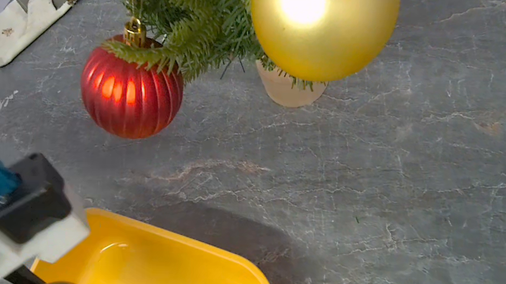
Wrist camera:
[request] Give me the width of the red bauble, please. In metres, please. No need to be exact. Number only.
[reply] 0.04
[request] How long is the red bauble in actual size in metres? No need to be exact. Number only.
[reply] 0.05
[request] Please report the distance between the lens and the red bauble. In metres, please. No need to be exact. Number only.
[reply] 0.20
